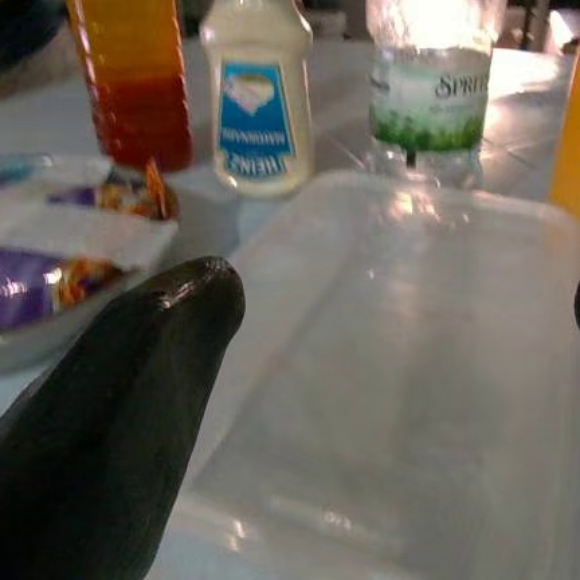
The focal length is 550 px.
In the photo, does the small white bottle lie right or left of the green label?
left
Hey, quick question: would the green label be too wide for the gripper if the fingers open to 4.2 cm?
yep
